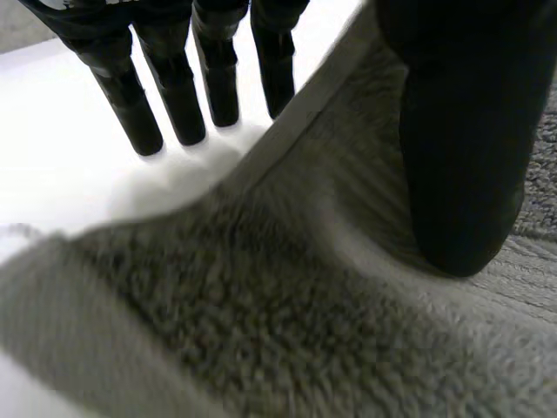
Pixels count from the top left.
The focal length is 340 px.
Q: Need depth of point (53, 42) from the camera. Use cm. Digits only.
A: 53.6
